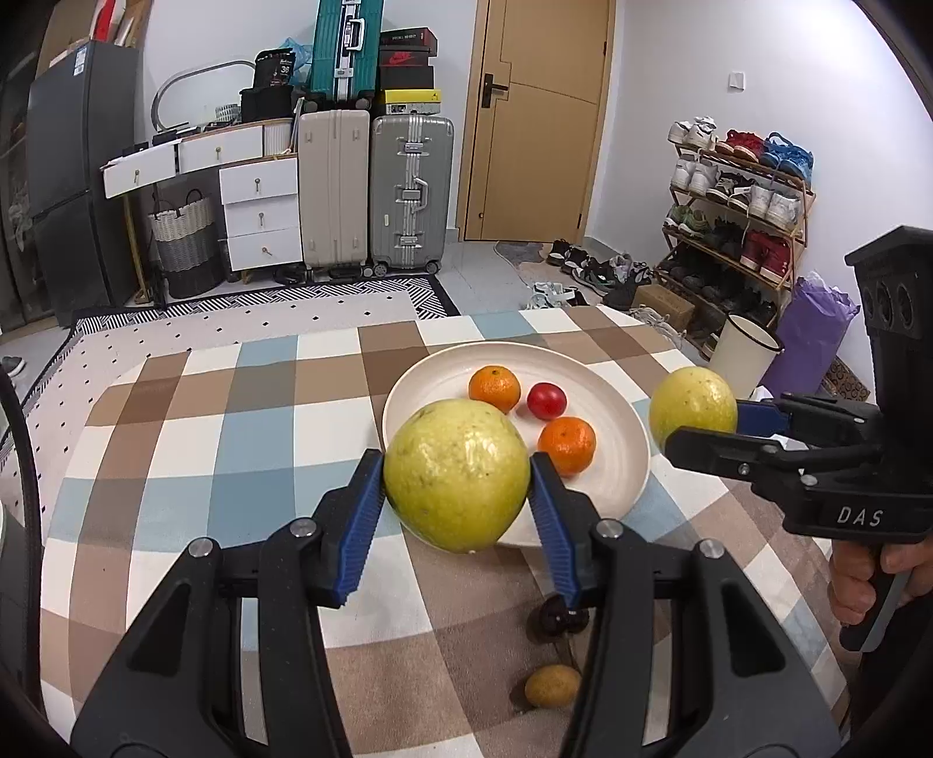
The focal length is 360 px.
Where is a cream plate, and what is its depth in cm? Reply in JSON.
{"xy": [613, 480], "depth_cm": 23.6}
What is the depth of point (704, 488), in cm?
23.5
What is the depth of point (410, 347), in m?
0.359
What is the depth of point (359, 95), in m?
1.138
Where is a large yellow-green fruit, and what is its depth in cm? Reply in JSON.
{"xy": [455, 469], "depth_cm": 9.6}
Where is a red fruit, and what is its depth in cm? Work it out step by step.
Location: (546, 398)
Edges: (533, 414), (559, 388)
Size in the image = √((559 - 533)² + (414 - 388)²) = 37 px
Actual size ≈ 2.9 cm
Distance from the camera = focal length × actual size / size in the image = 360 × 2.9 / 37 = 28.2 cm
